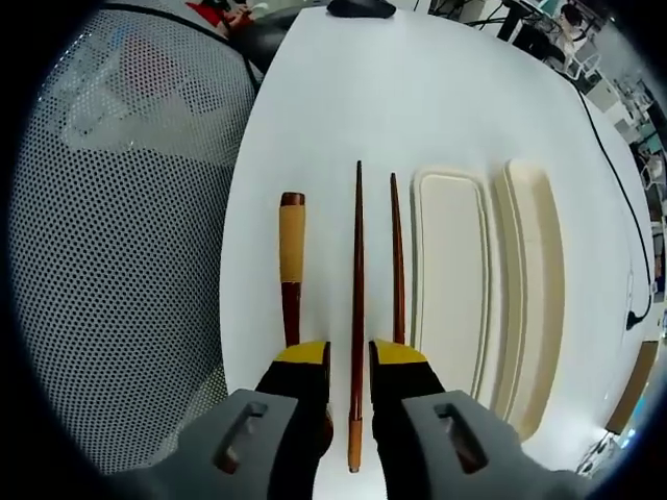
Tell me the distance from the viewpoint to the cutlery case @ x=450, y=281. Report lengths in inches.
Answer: Approx. 5.1 in.
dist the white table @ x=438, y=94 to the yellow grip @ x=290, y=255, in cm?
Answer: Approx. 19.0 cm.
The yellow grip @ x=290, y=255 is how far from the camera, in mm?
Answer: Approx. 128 mm.
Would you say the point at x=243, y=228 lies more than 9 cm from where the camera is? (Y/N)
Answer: Y.
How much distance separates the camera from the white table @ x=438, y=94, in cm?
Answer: Approx. 15.7 cm.
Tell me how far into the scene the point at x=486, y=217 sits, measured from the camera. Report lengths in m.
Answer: Approx. 0.135 m.
